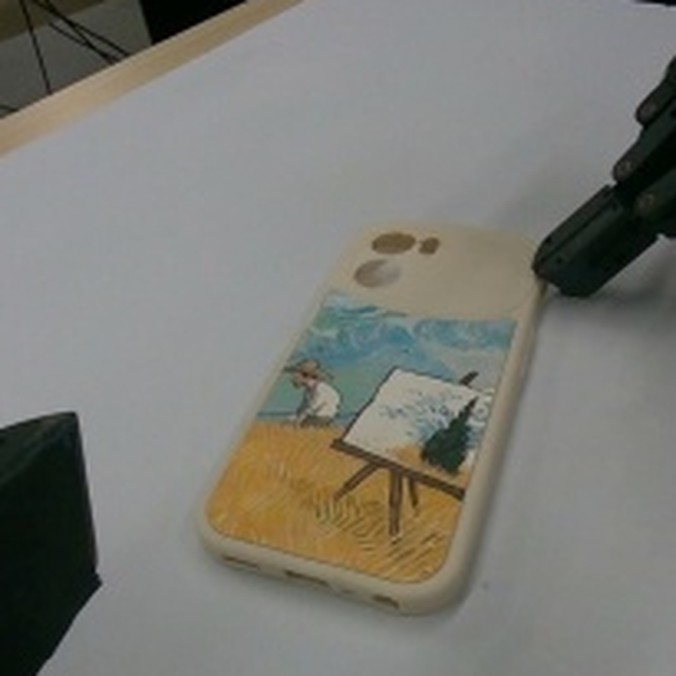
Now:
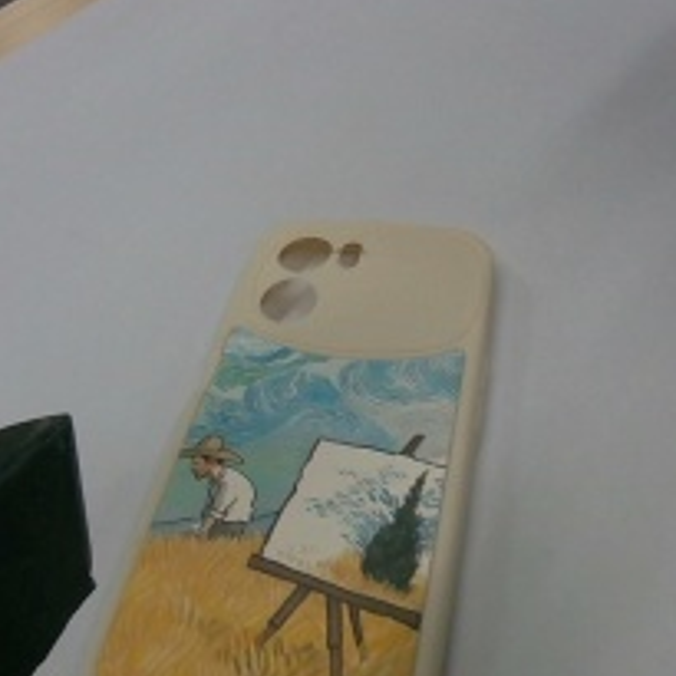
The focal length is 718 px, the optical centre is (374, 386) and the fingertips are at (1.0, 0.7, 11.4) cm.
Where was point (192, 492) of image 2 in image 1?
[291, 396]
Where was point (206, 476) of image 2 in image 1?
[302, 386]
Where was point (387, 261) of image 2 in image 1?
[459, 252]
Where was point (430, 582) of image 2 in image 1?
[474, 469]
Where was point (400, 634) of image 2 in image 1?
[447, 501]
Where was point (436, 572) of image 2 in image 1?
[480, 463]
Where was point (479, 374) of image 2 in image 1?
[527, 337]
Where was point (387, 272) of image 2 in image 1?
[458, 260]
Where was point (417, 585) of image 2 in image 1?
[463, 470]
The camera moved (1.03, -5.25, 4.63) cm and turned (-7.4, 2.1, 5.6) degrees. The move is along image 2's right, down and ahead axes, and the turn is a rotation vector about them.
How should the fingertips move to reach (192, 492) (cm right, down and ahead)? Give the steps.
In image 1: (291, 396)
Lens distortion: small
With the camera's turn undone = (291, 396) rotated by (7.4, -2.1, -5.6) degrees = (260, 312)
Disparity in y = 312 - 492 = -180 px
Pixels from centre = 312 - 386 = -74 px
Depth = (focal length · move down - pixels from centre · move ahead) / disparity = (718 · (-5.25) - (-74) · 4.63) / (-180) = (-3769.5 - (-342.62)) / (-180) = -3426.88 / (-180) = 19.0 cm
Right of the camera = (x - centre x) · depth / focal length = (192 - 374) · 19.0 / 718 = -4.8 cm
Down from the camera = (y - centre y) · depth / focal length = (492 - 386) · 19.0 / 718 = 2.8 cm
From the fingertips = (right, down, depth) - fingertips = (-4.8, 2.8, 19.0) - (1.0, 0.7, 11.4) = (-5.8, 2.1, 7.6) cm
Between the fingers? no
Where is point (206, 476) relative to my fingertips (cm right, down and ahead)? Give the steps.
In image 1: (302, 386)
Lens distortion: small
With the camera's turn undone = (302, 386) rotated by (7.4, -2.1, -5.6) degrees = (270, 301)
Disparity in y = 301 - 476 = -175 px
Pixels from centre = 301 - 386 = -85 px
Depth = (focal length · move down - pixels from centre · move ahead) / disparity = (718 · (-5.25) - (-85) · 4.63) / (-175) = (-3769.5 - (-393.55)) / (-175) = -3375.95 / (-175) = 19.3 cm
Right of the camera = (x - centre x) · depth / focal length = (206 - 374) · 19.3 / 718 = -4.5 cm
Down from the camera = (y - centre y) · depth / focal length = (476 - 386) · 19.3 / 718 = 2.4 cm
From the fingertips = (right, down, depth) - fingertips = (-4.5, 2.4, 19.3) - (1.0, 0.7, 11.4) = (-5.5, 1.7, 7.9) cm
Between the fingers? no
